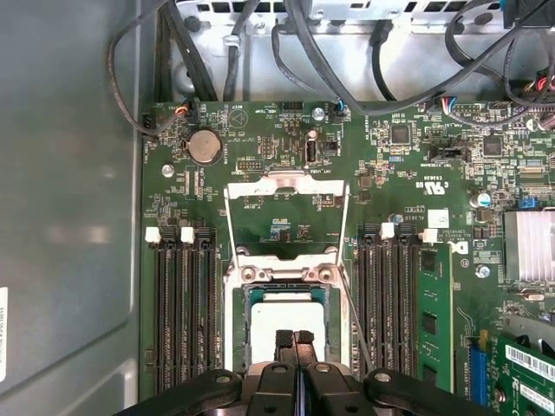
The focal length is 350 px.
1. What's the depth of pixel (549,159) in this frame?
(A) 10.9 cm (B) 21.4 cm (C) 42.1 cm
(B) 21.4 cm
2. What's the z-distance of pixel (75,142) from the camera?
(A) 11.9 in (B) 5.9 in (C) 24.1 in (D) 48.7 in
(B) 5.9 in
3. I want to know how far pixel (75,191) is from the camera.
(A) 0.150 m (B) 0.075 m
(A) 0.150 m
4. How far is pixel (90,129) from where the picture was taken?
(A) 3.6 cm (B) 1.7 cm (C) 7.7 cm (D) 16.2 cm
(D) 16.2 cm
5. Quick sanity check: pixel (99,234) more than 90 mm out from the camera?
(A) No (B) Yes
(B) Yes
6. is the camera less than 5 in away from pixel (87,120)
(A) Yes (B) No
(B) No
